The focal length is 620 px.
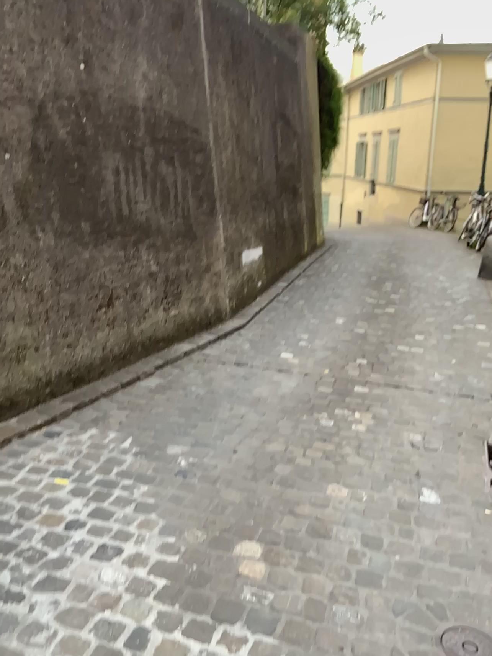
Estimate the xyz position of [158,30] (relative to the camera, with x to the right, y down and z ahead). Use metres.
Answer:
(-0.60, -2.04, 4.21)

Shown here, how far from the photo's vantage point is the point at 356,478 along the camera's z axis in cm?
269

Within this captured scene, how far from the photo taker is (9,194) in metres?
3.02

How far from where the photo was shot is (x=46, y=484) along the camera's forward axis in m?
2.51

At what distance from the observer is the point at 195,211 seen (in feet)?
15.7

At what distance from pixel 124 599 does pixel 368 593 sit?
76 cm

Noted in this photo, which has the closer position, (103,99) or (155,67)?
(103,99)

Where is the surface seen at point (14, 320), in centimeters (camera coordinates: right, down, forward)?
(-116, -4, 307)

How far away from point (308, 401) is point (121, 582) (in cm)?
183

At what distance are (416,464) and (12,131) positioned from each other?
2521mm

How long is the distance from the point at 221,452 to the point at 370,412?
0.99 m

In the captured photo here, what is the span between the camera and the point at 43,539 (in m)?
2.15

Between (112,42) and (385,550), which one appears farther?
(112,42)

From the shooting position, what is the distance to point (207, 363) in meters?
4.18

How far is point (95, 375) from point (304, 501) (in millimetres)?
1728

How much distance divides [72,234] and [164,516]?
1.81 metres

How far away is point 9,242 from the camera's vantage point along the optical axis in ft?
9.91

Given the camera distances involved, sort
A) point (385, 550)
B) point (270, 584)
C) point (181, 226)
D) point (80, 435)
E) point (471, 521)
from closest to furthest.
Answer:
point (270, 584)
point (385, 550)
point (471, 521)
point (80, 435)
point (181, 226)

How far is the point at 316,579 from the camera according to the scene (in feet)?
6.62

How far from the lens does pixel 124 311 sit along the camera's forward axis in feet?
12.9

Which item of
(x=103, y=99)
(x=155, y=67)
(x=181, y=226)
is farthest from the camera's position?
(x=181, y=226)

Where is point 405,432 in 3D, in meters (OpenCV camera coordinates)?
(0.82, 0.54, 3.19)

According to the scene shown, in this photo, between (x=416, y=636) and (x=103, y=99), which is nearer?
(x=416, y=636)
